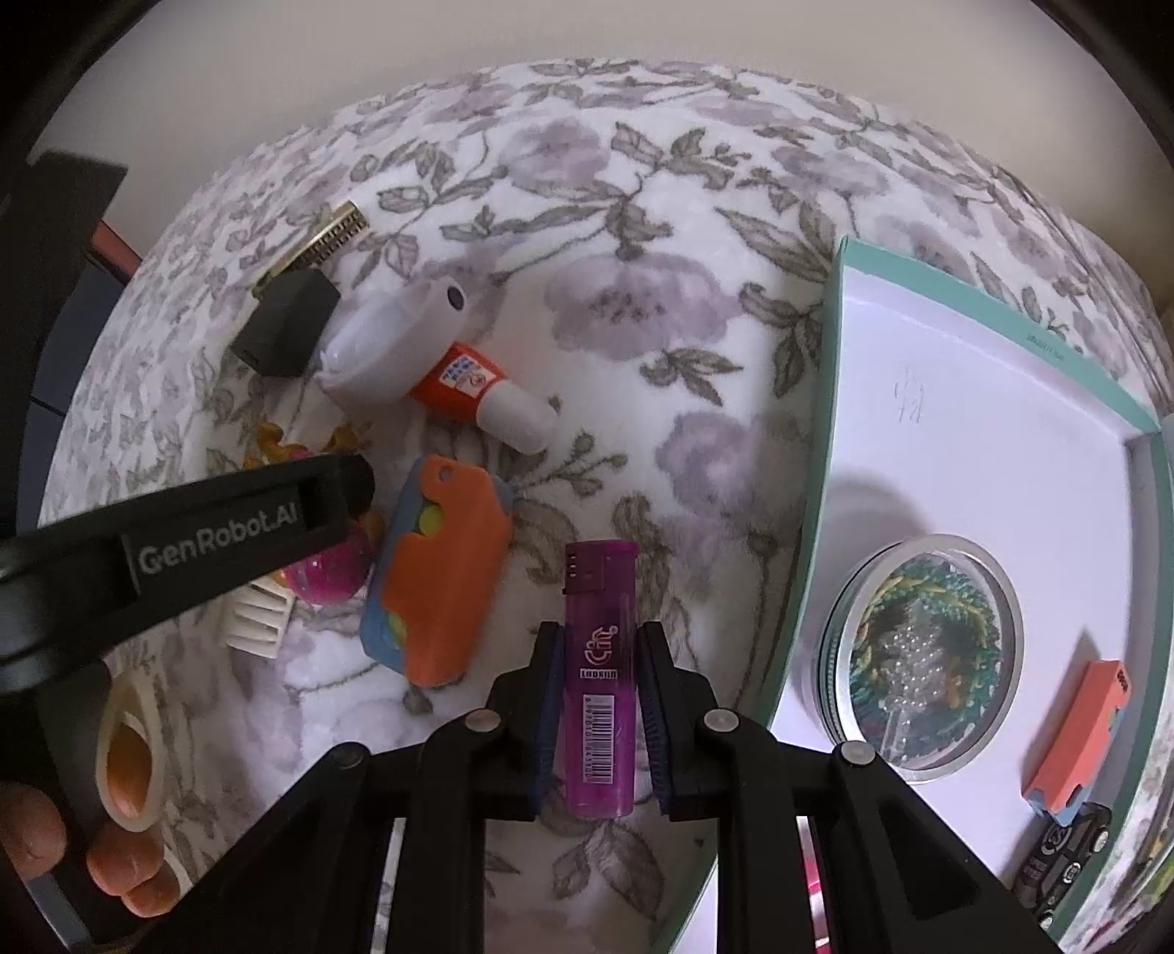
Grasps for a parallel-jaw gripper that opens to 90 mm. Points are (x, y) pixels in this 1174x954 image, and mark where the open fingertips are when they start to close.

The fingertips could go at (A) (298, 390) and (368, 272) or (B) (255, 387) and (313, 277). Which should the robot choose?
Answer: B

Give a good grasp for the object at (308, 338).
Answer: [[239, 396], [318, 266]]

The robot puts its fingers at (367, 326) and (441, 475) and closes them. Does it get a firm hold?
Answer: Yes

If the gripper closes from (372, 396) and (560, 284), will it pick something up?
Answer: No

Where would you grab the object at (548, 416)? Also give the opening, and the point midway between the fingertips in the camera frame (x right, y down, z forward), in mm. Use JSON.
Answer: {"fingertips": [[332, 438], [511, 318]], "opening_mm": 86, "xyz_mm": [-69, -54, 158]}

